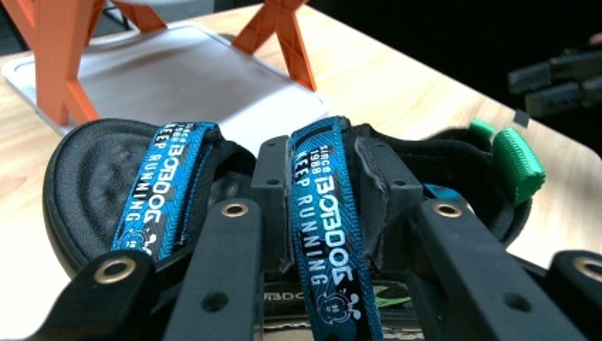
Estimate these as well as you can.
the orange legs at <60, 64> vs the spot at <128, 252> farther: orange legs at <60, 64>
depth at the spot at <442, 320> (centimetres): 6
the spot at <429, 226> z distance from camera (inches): 3
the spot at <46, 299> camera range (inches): 7
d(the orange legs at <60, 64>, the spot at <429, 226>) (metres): 0.22
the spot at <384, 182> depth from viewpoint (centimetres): 9
